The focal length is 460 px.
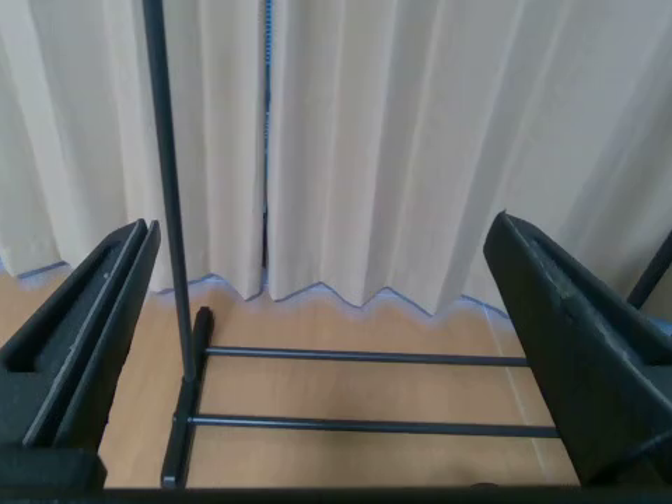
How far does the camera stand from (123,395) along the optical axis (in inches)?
32.45

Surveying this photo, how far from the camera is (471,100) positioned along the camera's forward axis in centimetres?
80.5

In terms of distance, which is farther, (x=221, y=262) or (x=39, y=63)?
(x=221, y=262)

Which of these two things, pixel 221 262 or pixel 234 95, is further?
pixel 221 262

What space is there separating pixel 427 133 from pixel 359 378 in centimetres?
49.6

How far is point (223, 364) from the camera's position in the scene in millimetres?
916

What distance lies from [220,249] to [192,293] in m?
0.13

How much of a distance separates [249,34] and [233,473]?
0.72 metres

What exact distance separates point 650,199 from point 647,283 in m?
0.25

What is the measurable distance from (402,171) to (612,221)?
43.1cm

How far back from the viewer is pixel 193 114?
0.83 meters

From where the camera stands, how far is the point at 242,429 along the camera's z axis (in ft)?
2.65

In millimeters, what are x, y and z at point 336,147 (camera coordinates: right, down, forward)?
(-1, -202, 883)

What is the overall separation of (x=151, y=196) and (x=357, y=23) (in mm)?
502

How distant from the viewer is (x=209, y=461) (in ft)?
2.48

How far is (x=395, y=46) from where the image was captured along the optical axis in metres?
0.74

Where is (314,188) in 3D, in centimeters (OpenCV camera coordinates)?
(-4.7, -13.1, 93.3)

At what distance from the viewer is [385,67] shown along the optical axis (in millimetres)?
758

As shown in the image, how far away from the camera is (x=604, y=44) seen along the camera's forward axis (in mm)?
770

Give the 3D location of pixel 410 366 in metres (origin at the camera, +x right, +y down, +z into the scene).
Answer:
(0.153, 0.237, 0.972)
